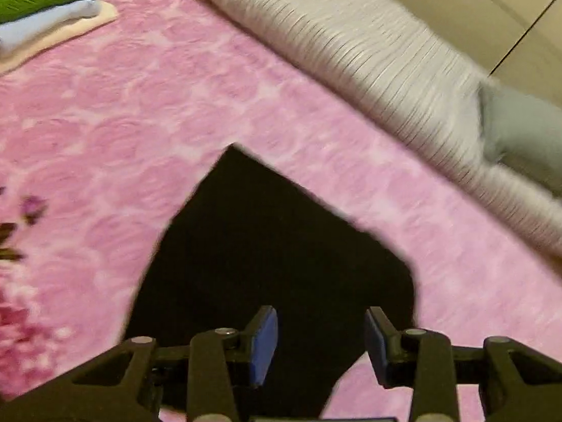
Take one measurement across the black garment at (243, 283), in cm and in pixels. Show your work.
True span ≈ 31.3 cm
Edge pixels: (167, 230), (355, 360)
Span in the image = √((355 - 167)² + (360 - 230)²) = 229 px
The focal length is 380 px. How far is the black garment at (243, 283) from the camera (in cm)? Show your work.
Distance = focal length × true span / span in the image = 380 × 31.3 / 229 = 51.9 cm
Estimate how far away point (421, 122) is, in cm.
79.1
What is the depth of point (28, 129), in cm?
45.2
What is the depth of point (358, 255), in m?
0.597
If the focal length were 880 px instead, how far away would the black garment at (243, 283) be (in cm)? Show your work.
Distance = focal length × true span / span in the image = 880 × 31.3 / 229 = 120.3 cm
